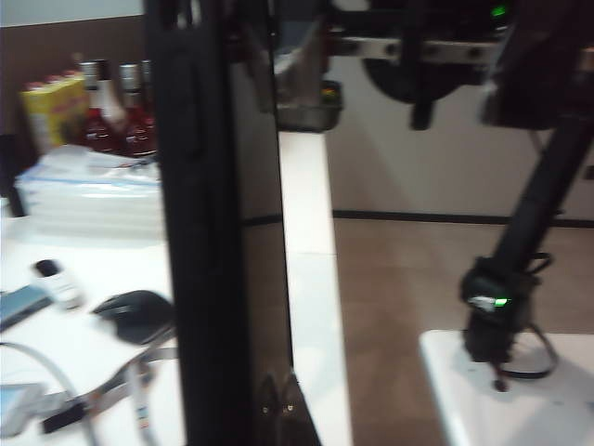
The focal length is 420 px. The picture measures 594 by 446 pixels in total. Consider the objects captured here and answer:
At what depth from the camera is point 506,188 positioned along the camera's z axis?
2483mm

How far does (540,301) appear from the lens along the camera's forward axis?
1933 mm

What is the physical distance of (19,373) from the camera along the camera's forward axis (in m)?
0.517

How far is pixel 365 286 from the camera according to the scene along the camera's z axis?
1.977 metres

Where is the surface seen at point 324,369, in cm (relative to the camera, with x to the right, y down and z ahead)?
(2.5, 19.1, 55.4)

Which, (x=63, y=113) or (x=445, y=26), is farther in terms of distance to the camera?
(x=63, y=113)

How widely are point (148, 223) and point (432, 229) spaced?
2.031 m

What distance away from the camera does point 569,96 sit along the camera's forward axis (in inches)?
7.84

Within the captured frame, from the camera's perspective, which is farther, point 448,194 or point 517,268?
point 448,194

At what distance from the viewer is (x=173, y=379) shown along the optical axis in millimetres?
525

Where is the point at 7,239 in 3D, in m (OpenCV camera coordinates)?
(-0.553, 0.029, 0.787)

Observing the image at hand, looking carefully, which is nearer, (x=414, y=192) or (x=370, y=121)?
(x=370, y=121)

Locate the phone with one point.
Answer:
(214, 233)

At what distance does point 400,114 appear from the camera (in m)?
2.302

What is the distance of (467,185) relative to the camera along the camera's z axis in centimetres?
248.6

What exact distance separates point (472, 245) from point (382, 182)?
24.32 inches

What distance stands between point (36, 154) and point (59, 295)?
47.1 cm

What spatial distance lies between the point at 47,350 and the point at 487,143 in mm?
2336
